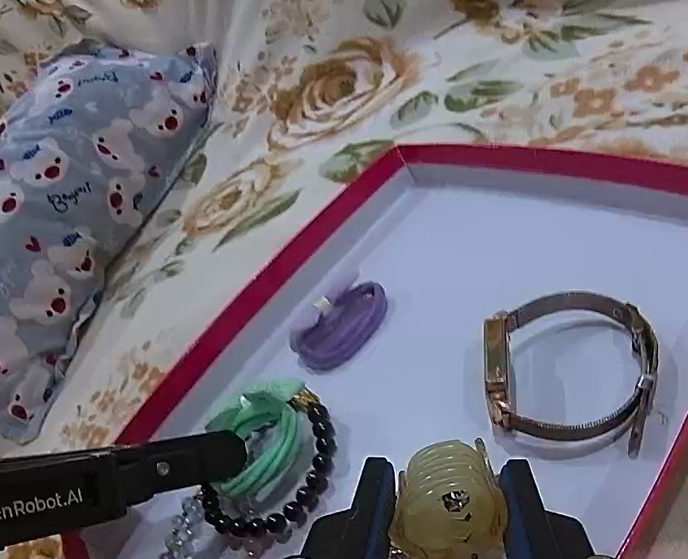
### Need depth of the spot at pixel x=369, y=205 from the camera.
0.302 metres.

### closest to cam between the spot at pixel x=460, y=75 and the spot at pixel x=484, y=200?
The spot at pixel x=484, y=200.

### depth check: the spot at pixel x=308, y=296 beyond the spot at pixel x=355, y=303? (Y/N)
Y.

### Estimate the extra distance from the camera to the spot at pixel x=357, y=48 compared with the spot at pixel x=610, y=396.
0.343 metres.

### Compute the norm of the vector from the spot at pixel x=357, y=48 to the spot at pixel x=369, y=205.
0.272 metres.

